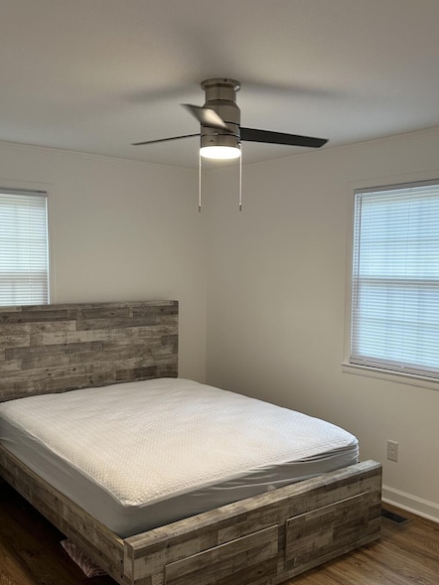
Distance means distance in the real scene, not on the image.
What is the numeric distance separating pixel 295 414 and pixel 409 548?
39.4 inches

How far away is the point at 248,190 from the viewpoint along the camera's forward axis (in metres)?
4.88

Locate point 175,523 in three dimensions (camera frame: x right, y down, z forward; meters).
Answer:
(-0.19, 1.00, 2.50)

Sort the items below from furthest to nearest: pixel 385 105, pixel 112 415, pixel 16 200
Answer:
pixel 16 200 > pixel 112 415 > pixel 385 105

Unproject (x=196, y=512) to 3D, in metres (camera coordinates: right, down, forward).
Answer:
(-0.11, 1.00, 2.62)

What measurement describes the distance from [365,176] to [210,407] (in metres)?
1.87

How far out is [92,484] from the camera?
2.67 meters

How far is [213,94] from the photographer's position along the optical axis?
2.63 metres

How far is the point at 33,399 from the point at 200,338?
1.77 m

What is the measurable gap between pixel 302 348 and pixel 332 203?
1.11 m

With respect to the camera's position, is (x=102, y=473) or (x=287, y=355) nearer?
(x=102, y=473)

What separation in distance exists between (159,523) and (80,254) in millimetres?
2568

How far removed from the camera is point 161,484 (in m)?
2.54

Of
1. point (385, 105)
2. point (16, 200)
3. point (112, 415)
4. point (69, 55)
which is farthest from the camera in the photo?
point (16, 200)

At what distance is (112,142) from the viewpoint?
4.10 m

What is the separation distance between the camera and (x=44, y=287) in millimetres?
4436

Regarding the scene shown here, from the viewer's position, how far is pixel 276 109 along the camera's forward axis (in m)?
3.12

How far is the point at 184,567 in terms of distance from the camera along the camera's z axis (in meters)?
2.44

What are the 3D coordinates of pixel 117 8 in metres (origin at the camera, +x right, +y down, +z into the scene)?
(-0.32, -0.90, 1.90)

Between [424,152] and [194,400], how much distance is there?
7.17ft

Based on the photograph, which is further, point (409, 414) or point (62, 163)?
point (62, 163)

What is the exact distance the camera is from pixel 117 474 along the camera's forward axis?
8.56 feet

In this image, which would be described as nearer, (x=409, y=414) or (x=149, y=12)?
(x=149, y=12)
